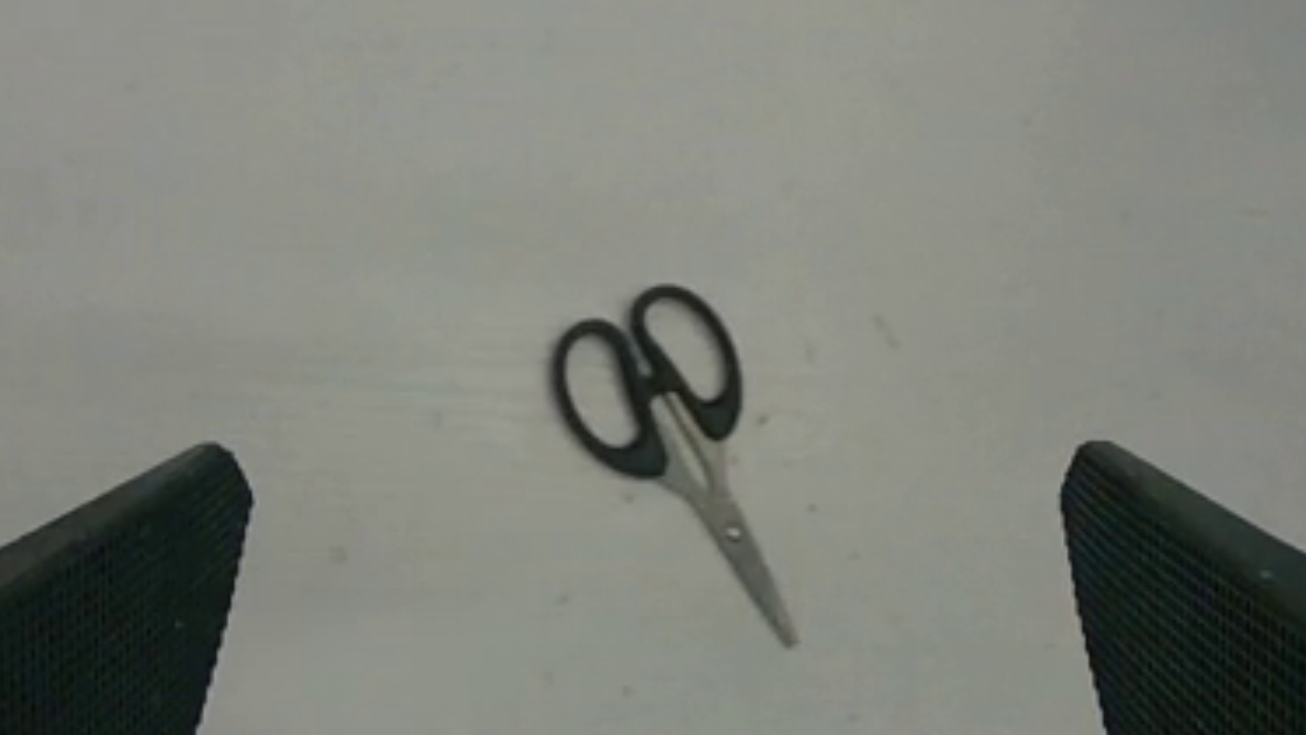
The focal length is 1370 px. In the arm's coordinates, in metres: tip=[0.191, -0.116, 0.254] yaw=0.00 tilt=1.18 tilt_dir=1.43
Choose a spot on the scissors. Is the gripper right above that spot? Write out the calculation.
Scissors: at (681, 428)
Spot straight below the gripper: (368, 669)
Offset right in the picture ≈ 0.087 m
Offset up in the picture ≈ 0.074 m
Picture right, in the arm's axes = (cos(yaw), sin(yaw)) = (cos(0.00), sin(0.00)) = (1.000, 0.000)
Picture up, in the arm's axes = (-sin(yaw), cos(yaw)) = (0.000, 1.000)
Move = offset right × picture right + offset up × picture up = 0.087 × (1.000, 0.000) + 0.074 × (0.000, 1.000) = (0.087, 0.074) m
Target = tip + move = (0.191, -0.116) + (0.087, 0.074) = (0.278, -0.042) m
Distance to move = √(0.087² + 0.074²) = 0.114 m
Lined up (within 0.02 m)? 0.114 ≥ 0.02, so no
